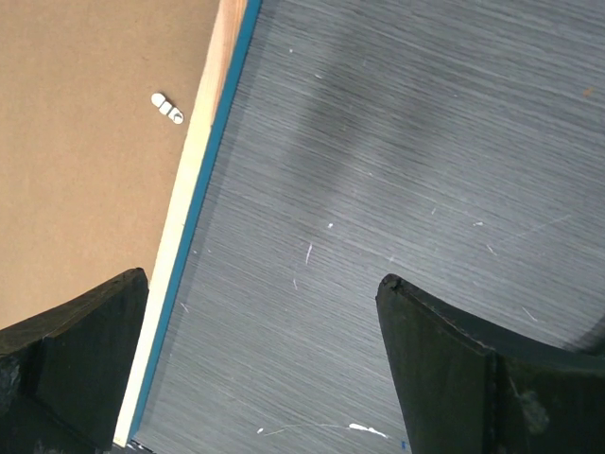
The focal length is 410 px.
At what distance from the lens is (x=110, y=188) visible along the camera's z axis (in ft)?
0.930

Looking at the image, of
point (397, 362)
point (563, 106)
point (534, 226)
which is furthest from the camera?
point (534, 226)

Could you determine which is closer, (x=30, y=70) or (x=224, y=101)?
(x=224, y=101)

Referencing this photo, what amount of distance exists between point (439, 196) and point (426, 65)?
73 millimetres

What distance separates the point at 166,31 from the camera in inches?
9.42

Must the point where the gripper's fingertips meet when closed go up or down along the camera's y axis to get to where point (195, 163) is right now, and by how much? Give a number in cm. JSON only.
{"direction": "up", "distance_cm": 6.0}

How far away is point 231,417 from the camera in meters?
0.342

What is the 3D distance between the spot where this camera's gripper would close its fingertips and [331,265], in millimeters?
132

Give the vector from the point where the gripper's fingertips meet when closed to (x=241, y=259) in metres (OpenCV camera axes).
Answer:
(-0.028, 0.003, 0.141)

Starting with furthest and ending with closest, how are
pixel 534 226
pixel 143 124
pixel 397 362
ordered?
pixel 143 124, pixel 534 226, pixel 397 362

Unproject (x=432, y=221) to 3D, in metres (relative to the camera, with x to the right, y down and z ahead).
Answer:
(0.077, -0.003, 0.252)

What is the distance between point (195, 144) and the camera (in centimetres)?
24.9

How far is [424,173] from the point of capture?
24.4 cm

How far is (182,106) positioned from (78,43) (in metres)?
0.083

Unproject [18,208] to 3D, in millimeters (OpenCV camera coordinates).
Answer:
(-229, -15, 310)

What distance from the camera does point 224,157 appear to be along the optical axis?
0.877 ft

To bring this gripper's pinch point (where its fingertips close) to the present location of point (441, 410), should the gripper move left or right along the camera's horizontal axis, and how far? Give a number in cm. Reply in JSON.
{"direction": "right", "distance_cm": 4.8}

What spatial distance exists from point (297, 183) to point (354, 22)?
0.318 ft

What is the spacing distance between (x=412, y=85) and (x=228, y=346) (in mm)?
226

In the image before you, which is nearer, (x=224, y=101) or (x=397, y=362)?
(x=397, y=362)

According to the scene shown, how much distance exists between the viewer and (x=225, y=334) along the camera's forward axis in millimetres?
314

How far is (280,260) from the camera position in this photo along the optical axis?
0.927 feet

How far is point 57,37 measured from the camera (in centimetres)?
25.7

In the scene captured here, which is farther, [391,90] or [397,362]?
[391,90]

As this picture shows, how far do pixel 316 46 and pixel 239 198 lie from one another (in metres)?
0.105

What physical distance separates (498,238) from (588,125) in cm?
7.2

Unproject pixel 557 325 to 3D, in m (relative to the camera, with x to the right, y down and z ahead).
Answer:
(0.152, 0.059, 0.255)
